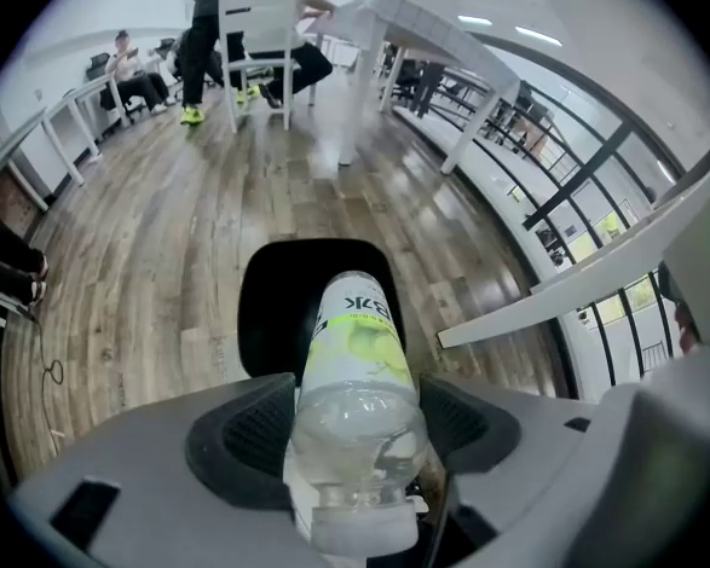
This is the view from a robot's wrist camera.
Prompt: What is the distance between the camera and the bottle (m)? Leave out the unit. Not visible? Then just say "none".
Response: 0.089

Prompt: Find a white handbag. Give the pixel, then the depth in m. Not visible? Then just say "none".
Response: none

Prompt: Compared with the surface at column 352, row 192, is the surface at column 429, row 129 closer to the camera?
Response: Nope.

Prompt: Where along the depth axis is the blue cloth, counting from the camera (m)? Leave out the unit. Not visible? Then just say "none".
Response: none

